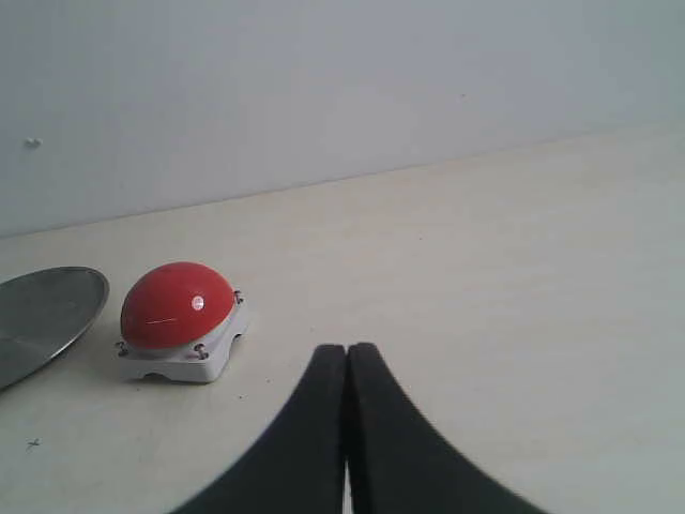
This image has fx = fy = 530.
**I need the depth offset of the point at (x=668, y=82) relative to the red button seen at (x=179, y=317), please. (in mm) Digits only.**
243

**I need the depth offset of the point at (x=225, y=136) relative to the point at (x=405, y=298), please. (in mm) Digits only.**
224

**I need the depth offset of the point at (x=133, y=224) relative to the point at (x=620, y=230), please. (in mm) Digits only.**
239

**Where along the depth axis is the point at (x=272, y=407), counting from the camera in mm? Digits only.**
382

**I'd like the distance from the camera to the point at (x=94, y=431). (in mm) Digits only.**
397

